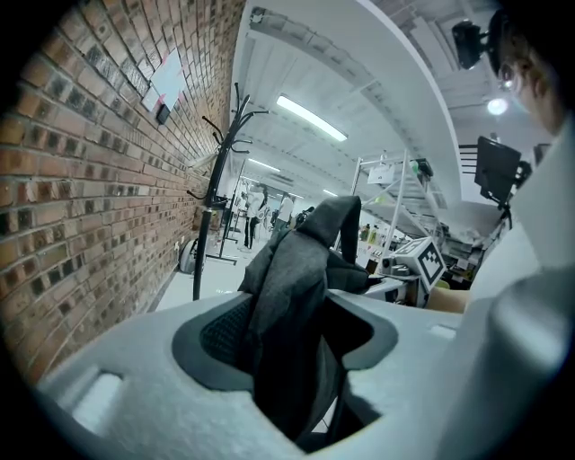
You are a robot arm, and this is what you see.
[request] The grey fabric at 297,288 closer than 40 mm to the lens? (yes/no)
[reply] no
[request] Does the spot at pixel 389,287 appear closer to the camera than the spot at pixel 367,166 in this picture? (yes/no)
[reply] yes
[request] The spot at pixel 364,149 vs the spot at pixel 315,149, which is nearer the lens? Answer in a sentence.
[reply] Of the spot at pixel 364,149 and the spot at pixel 315,149, the shallower in depth is the spot at pixel 364,149.
[request] Which one is more distant from the lens: the spot at pixel 314,305 or the spot at pixel 196,149? Answer in a sentence.
[reply] In this photo, of the spot at pixel 314,305 and the spot at pixel 196,149, the more distant one is the spot at pixel 196,149.
[request] What's the z-distance of the spot at pixel 382,172 from the camera? Answer in a sentence.
[reply] In this image, the depth of the spot at pixel 382,172 is roughly 1208 mm.
[request] The grey fabric at 297,288 is how far from the spot at pixel 389,287? Answer in a sentence.
[reply] Taking depth into account, the spot at pixel 389,287 and the grey fabric at 297,288 are 172 mm apart.
[request] Let me check the distance from the spot at pixel 196,149 to the spot at pixel 315,149. Answer in a sentence.
[reply] The spot at pixel 315,149 lies at a distance from the spot at pixel 196,149 of about 2901 mm.
